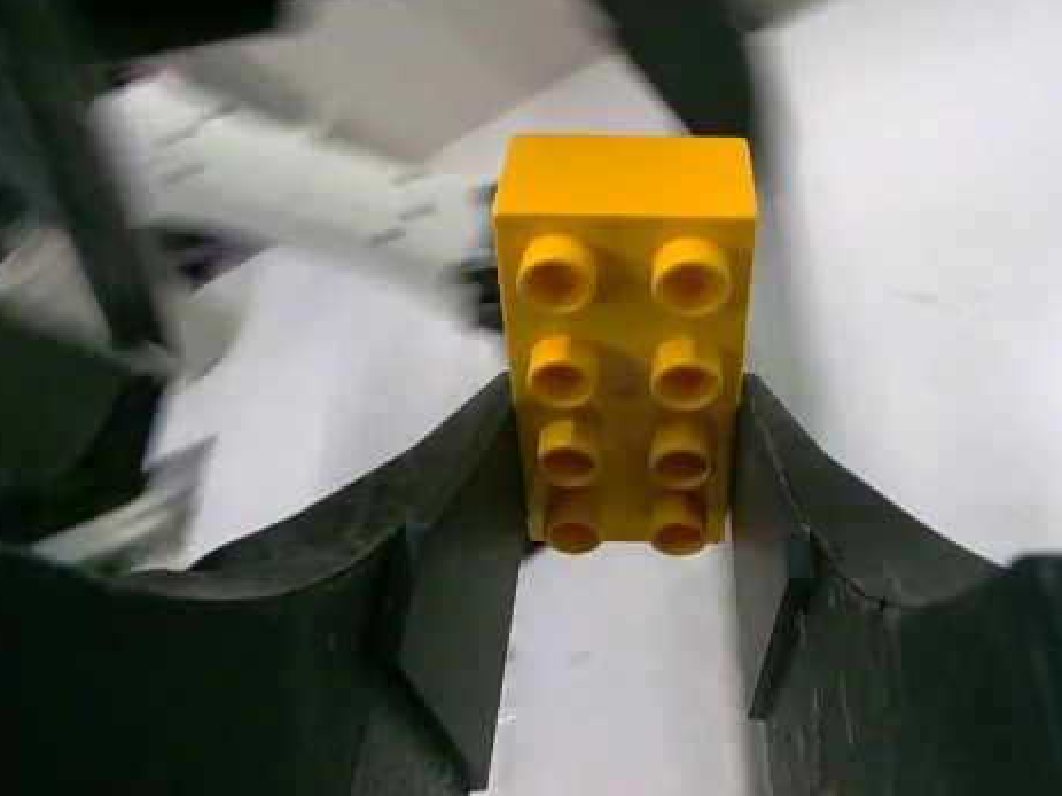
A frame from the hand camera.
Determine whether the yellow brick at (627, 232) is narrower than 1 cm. no
